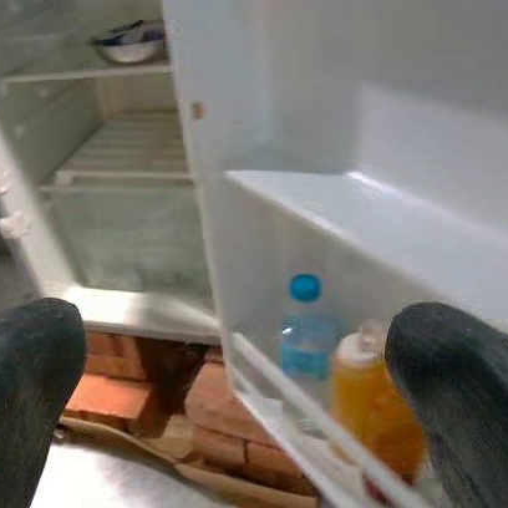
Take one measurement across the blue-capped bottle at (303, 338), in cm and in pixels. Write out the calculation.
Actual size ~ 5.8 cm
Opposite edges: (282, 337), (335, 342)
Size in pixels = sqrt((335 - 282)**2 + (342 - 337)**2) = 53 px
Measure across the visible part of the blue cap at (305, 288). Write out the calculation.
Actual size ~ 3.1 cm
Opposite edges: (289, 288), (320, 288)
Size in pixels = 320 - 289 = 31 px
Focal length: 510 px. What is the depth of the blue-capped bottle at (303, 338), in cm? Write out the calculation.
Distance = focal length * actual size / size in pixels = 510 * 5.8 / 53 = 55.8 cm
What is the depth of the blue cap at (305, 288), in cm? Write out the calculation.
Distance = focal length * actual size / size in pixels = 510 * 3.1 / 31 = 51.0 cm
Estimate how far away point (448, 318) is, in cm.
8.6
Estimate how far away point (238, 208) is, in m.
0.517
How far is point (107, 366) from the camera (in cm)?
103.4
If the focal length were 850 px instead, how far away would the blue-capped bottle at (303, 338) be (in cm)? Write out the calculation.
Distance = focal length * actual size / size in pixels = 850 * 5.8 / 53 = 93.0 cm
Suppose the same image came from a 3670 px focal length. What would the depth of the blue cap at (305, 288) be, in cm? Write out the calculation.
Distance = focal length * actual size / size in pixels = 3670 * 3.1 / 31 = 367.0 cm
